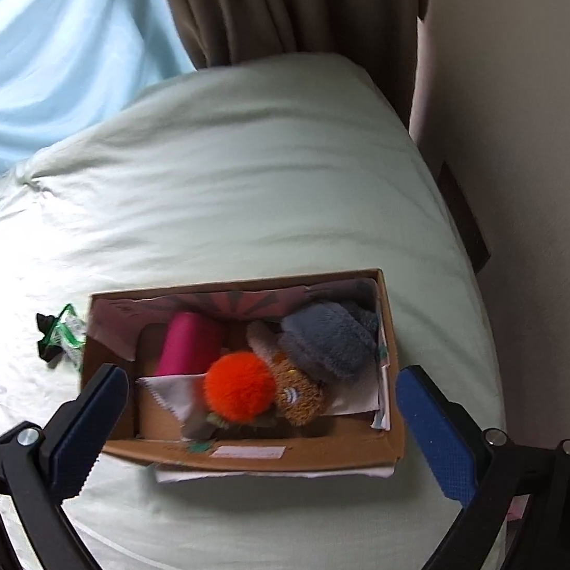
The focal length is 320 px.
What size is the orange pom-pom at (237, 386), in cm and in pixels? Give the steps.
Real span ≈ 6.8 cm
Endpoints: (217, 360), (259, 414)
Span in the image = √((259 - 217)² + (414 - 360)²) = 68 px
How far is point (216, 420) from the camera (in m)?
0.297
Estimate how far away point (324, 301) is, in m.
0.295
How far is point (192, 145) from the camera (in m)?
0.523
